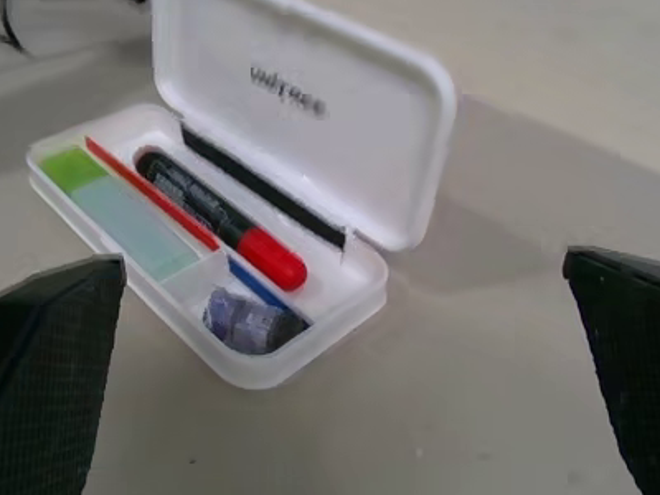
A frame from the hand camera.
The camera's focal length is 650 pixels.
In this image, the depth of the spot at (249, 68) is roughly thirty-three centimetres.
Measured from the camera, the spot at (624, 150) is forty centimetres away.
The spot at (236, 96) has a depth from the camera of thirty-four centimetres.
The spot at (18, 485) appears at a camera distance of six centimetres.
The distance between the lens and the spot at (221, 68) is thirty-four centimetres.
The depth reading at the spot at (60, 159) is thirty-three centimetres.
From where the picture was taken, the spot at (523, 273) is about thirty-one centimetres away.
